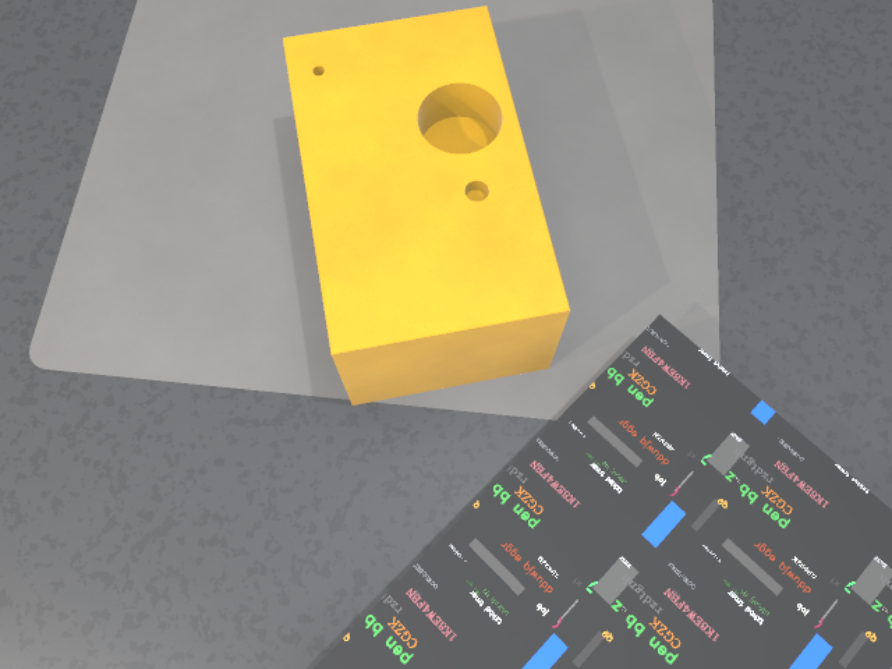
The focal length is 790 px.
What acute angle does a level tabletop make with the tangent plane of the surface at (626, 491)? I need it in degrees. 0 deg
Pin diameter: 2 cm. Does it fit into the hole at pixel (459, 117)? Yes
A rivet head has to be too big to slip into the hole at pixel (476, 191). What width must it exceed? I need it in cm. 1 cm
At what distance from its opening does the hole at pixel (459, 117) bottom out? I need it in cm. 3 cm
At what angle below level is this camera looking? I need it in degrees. 69 deg
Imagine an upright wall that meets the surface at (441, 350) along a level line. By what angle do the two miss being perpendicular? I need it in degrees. 90 deg
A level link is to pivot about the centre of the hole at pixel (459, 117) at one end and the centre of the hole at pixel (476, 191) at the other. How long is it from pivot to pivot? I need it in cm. 4 cm
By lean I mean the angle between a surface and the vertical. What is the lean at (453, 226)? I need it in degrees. 90 deg
